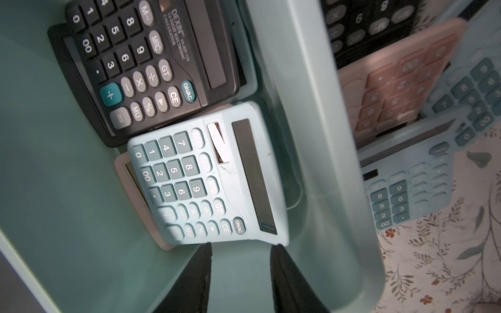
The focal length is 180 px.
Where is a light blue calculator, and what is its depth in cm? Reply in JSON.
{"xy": [211, 175], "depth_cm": 16.4}
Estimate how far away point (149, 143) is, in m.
0.172
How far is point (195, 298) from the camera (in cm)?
6.7
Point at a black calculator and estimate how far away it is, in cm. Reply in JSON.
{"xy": [140, 62], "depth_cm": 15.4}
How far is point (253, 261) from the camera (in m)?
0.163
